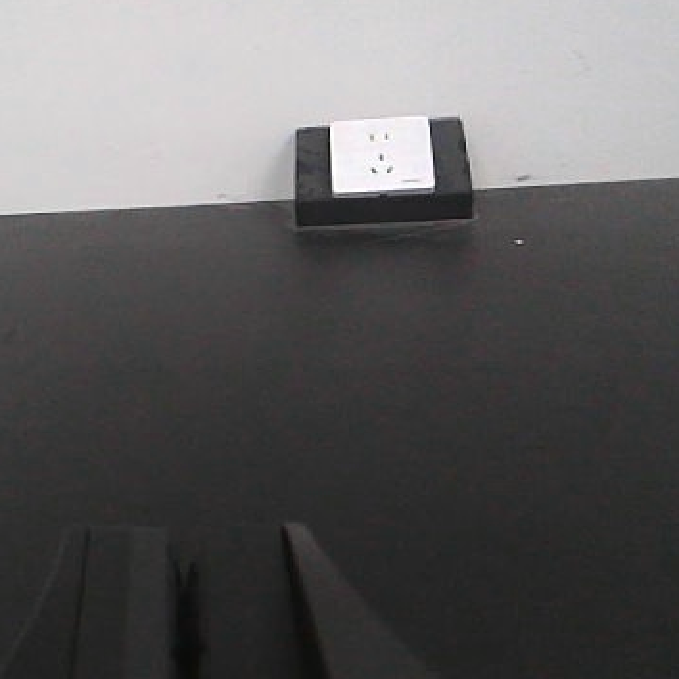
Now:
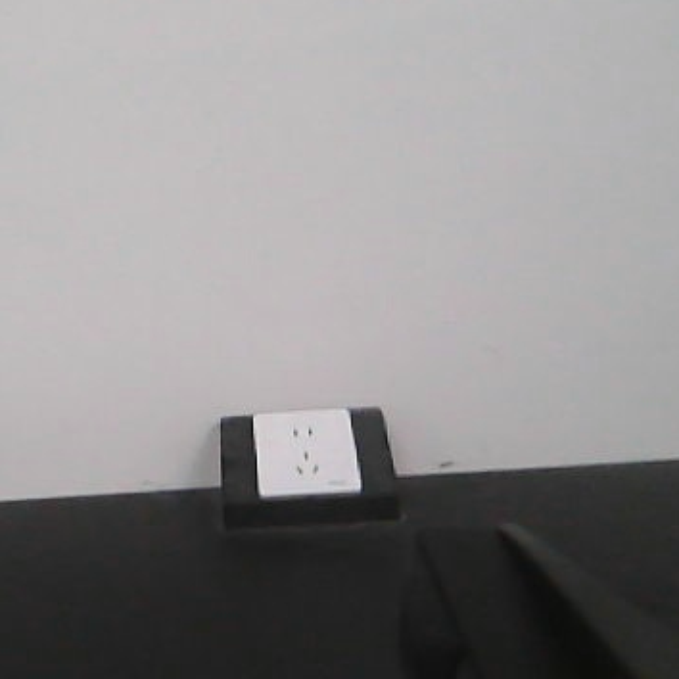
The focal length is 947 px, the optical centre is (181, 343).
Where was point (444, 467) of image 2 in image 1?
[520, 180]
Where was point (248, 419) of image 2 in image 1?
[325, 128]
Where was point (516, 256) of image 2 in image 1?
out of view
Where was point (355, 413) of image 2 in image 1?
[434, 121]
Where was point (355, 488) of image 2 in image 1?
[429, 186]
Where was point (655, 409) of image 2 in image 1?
out of view
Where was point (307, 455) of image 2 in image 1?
[383, 157]
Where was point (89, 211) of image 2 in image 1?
out of view
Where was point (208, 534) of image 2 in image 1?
[281, 231]
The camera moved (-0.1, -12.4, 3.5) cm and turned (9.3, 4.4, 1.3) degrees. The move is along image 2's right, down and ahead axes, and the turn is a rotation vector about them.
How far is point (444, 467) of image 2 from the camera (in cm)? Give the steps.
Same point in image 1: (520, 180)
Lens distortion: small
Corrected for the turn = (520, 180) rotated by (-9.3, -4.4, -1.3) degrees = (434, 331)
Shift in y = 331 − 467 = -136 px
Pixels from centre = 331 − 343 = -12 px
Depth = (focal length × move down − pixels from centre × move ahead) / shift = (947 × (-12.4) − (-12) × 3.5) / (-136) = (-11742.8 − (-42)) / (-136) = -11700.8 / (-136) = 86.0 cm
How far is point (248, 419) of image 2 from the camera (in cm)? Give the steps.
Same point in image 1: (325, 128)
Lens distortion: small
Corrected for the turn = (325, 128) rotated by (-9.3, -4.4, -1.3) degrees = (246, 284)
Shift in y = 284 − 419 = -135 px
Pixels from centre = 284 − 343 = -59 px
Depth = (focal length × move down − pixels from centre × move ahead) / shift = (947 × (-12.4) − (-59) × 3.5) / (-135) = (-11742.8 − (-206.5)) / (-135) = -11536.3 / (-135) = 85.5 cm
